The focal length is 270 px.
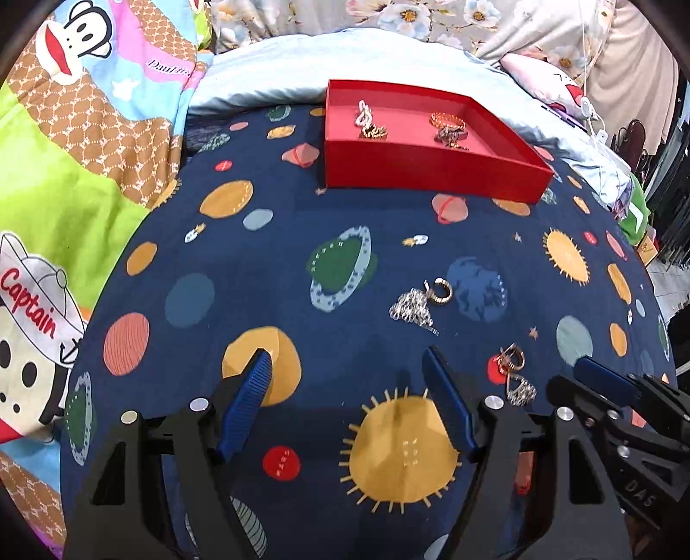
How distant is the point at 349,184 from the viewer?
0.731 feet

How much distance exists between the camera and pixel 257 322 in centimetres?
15.3

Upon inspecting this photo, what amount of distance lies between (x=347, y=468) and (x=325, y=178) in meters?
0.228

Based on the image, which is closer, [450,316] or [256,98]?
[450,316]

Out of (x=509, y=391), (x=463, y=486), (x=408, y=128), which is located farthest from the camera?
(x=408, y=128)

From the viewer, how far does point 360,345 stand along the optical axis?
5.84 inches

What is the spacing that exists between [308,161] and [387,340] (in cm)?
19.7

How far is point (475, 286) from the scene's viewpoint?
0.571 ft

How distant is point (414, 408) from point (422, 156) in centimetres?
18.8

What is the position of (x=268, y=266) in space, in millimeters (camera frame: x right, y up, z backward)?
(-52, 9, -176)

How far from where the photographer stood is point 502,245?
197 mm

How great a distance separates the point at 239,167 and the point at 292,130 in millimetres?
101

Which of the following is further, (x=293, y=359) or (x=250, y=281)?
(x=250, y=281)

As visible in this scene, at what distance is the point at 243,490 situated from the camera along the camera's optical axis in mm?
96

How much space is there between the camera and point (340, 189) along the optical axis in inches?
8.88

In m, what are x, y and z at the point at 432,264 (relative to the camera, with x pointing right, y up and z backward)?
(0.063, 0.011, -0.183)

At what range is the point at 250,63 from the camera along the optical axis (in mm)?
448
